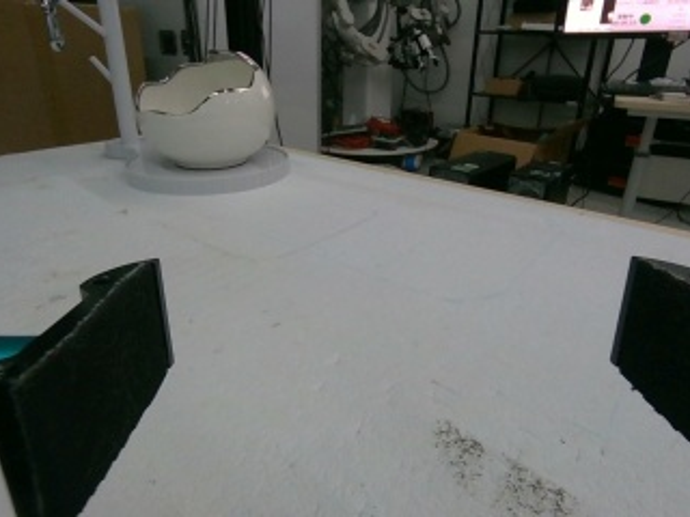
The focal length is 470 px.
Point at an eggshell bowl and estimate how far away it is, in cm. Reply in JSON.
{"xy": [205, 110], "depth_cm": 40.8}
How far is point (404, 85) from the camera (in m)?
2.957
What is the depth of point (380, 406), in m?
0.183
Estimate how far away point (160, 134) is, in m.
0.427
